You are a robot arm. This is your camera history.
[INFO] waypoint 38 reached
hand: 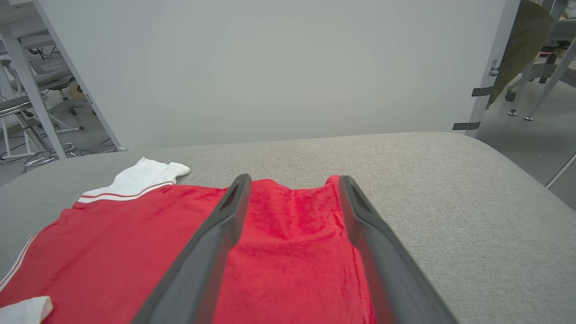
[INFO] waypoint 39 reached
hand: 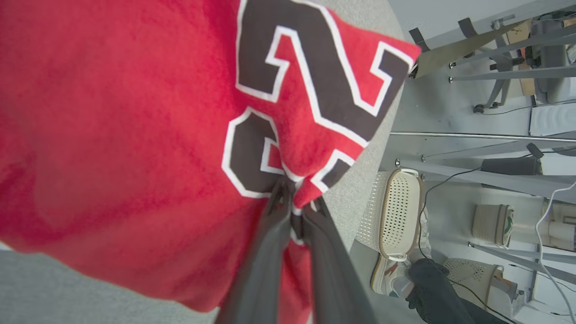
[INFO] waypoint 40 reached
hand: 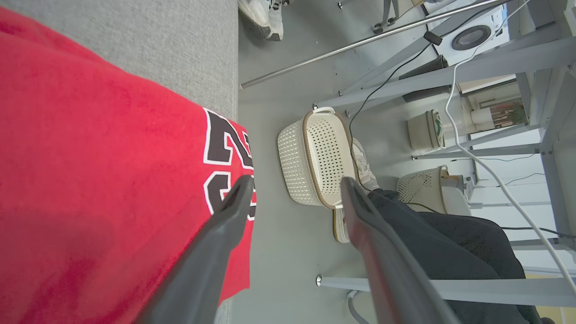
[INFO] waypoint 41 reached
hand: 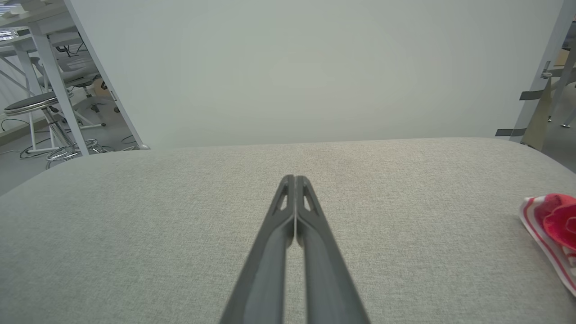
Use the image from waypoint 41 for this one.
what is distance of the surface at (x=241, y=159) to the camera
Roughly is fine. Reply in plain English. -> It's 410 millimetres away.
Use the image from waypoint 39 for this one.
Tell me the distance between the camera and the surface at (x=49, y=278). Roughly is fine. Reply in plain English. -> I'd say 128 millimetres.
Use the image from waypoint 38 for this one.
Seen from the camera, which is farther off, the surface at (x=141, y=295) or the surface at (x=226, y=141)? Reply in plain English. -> The surface at (x=226, y=141) is the farther one.
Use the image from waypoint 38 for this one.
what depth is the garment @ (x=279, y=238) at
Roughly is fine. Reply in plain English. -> 245 millimetres or so.
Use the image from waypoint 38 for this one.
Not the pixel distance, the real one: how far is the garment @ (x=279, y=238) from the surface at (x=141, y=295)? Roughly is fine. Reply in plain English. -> 146 millimetres or so.
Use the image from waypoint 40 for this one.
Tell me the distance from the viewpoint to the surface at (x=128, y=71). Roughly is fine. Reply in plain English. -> The surface at (x=128, y=71) sits about 158 millimetres away.
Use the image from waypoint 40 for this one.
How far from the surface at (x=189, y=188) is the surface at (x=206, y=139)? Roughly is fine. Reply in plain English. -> The distance is about 46 millimetres.
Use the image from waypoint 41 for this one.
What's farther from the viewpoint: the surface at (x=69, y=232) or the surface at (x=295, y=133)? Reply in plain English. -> The surface at (x=295, y=133) is the farther one.
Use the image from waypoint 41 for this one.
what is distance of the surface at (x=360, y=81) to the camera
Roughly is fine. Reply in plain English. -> It's about 551 millimetres away.
